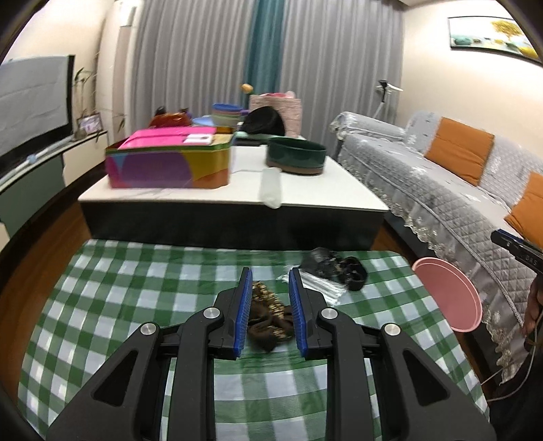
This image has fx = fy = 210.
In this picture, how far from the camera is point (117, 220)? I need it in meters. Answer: Roughly 0.305 meters.
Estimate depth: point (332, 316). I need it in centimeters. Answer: Roughly 7.4 centimeters.
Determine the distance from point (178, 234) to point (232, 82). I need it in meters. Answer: Roughly 1.939 meters.
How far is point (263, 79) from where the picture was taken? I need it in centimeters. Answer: Roughly 166.0 centimeters.
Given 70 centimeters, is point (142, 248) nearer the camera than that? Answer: Yep.
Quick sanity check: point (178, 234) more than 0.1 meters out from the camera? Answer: Yep.
